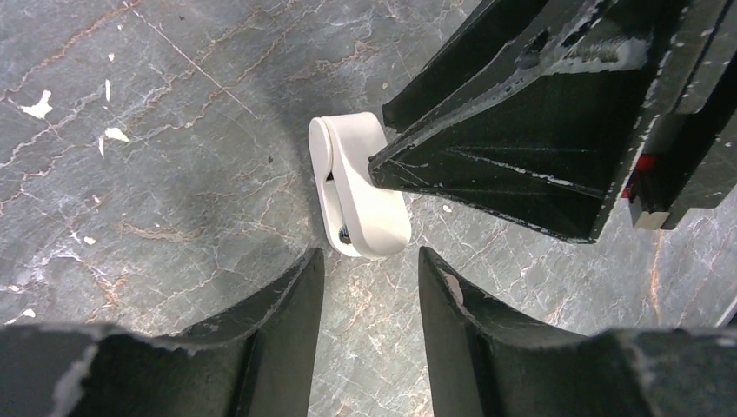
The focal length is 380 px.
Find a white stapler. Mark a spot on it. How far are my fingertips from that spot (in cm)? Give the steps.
Where the fingertips would meet: at (369, 256), depth ≈ 14.9 cm
White stapler: at (361, 188), depth ≈ 14.9 cm
Ahead = object depth - fingertip depth = 14.9 - 14.9 = 0.0 cm
Right of the fingertips ≈ -0.3 cm
Down from the fingertips ≈ -2.7 cm
Straight-line distance = √(ahead² + right² + down²) = √(0.0² + (-0.3)² + (-2.7)²) = 2.7 cm
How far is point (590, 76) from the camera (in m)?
0.086
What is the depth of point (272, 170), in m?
0.171
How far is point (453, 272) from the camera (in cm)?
11.5
